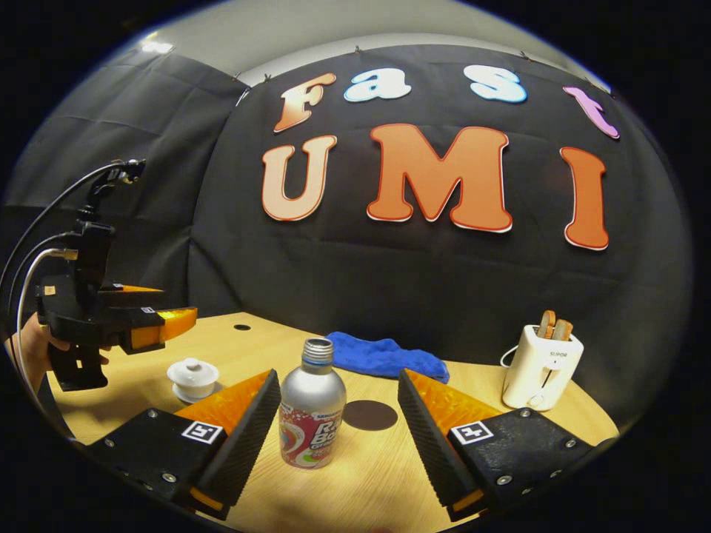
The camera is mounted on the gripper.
1. Depth estimate for the surface at (506,276), please.
Around 48.4 centimetres
2. How far back from the lens is the surface at (487,249)?
Around 49.8 centimetres
3. Camera distance of the surface at (472,325)?
Around 53.9 centimetres
4. Need to know if the surface at (495,250) is further from the camera than the surface at (518,401).
Yep
5. Relative to the camera, is the surface at (329,170) farther off than the surface at (201,370)?
Yep
6. How much distance lies between the surface at (329,170) and the surface at (201,370), point to point?
Around 65.2 centimetres
